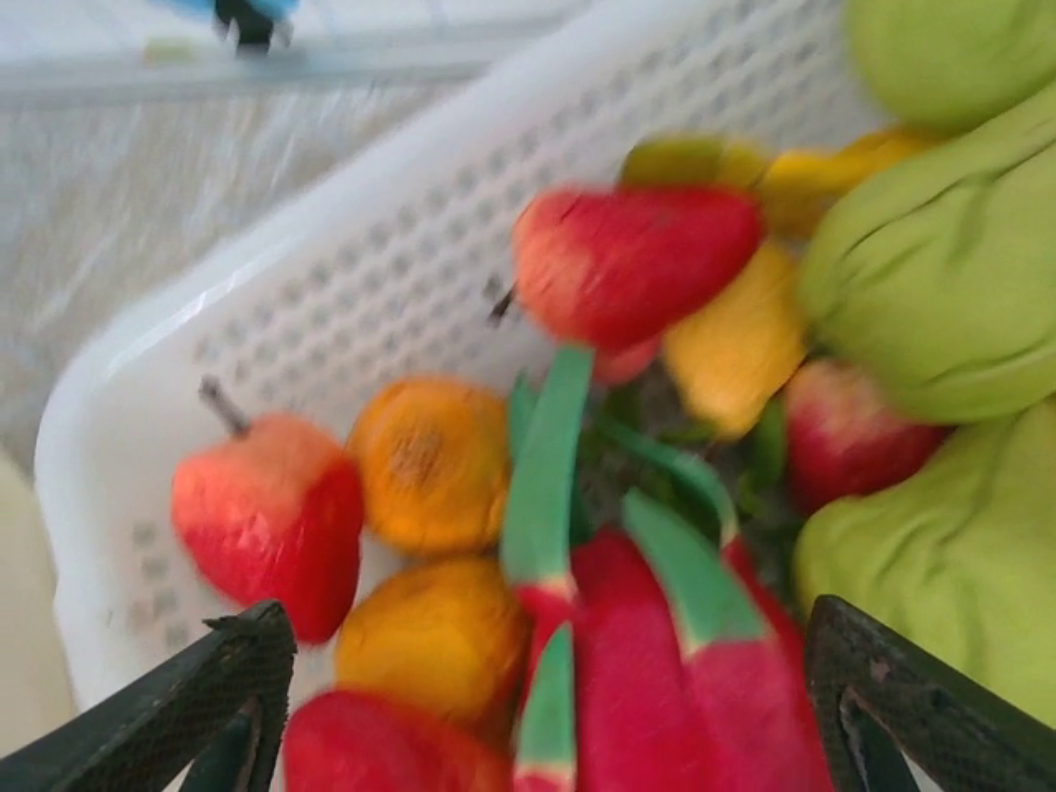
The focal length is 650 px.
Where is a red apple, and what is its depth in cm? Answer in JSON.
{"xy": [273, 525], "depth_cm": 17.7}
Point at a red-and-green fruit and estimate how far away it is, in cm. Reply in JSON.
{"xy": [693, 660], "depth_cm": 14.9}
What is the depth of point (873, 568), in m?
0.149
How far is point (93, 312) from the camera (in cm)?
32.1
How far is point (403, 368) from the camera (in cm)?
23.4
